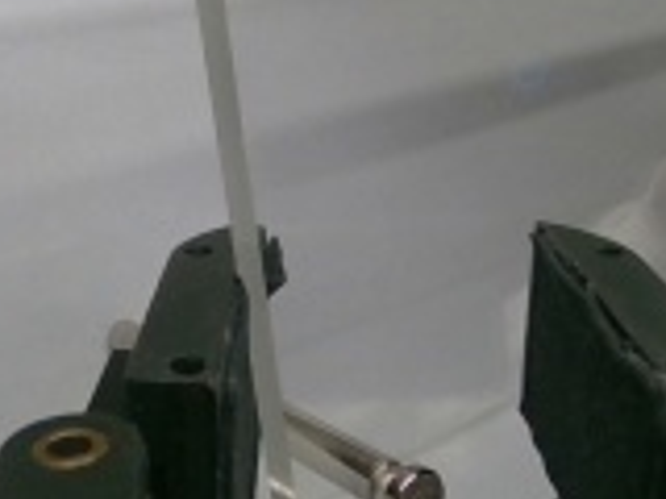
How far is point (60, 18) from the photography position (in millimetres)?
193

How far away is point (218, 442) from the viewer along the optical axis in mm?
75

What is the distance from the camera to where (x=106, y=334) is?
15.1 centimetres

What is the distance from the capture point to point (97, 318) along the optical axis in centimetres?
15.2

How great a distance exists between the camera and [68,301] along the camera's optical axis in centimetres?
15.2

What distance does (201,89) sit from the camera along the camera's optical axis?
194 mm

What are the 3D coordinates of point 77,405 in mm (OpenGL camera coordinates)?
(-41, -25, -142)

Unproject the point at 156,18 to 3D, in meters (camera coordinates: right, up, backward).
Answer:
(-0.040, 0.052, -0.203)

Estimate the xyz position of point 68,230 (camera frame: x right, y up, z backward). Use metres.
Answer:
(-0.048, 0.003, -0.161)

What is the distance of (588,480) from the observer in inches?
3.40

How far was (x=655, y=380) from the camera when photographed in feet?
0.243

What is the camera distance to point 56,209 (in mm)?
162
